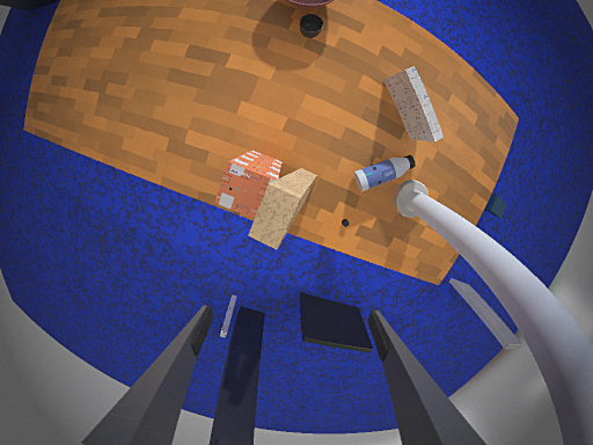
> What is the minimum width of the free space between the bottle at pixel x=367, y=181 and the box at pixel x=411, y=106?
about 3.6cm
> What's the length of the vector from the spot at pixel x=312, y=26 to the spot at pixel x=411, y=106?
about 26.5cm
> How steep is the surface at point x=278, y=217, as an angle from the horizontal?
about 12 deg
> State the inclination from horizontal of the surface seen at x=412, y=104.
about 90 deg
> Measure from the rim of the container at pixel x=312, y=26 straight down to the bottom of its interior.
about 3.3cm
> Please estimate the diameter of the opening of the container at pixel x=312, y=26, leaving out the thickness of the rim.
about 4.5cm
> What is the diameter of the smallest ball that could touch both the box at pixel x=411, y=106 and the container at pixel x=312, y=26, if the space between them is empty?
about 16.7cm
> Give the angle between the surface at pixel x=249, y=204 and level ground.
about 0 deg
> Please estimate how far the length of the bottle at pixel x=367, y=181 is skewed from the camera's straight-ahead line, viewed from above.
about 72 deg
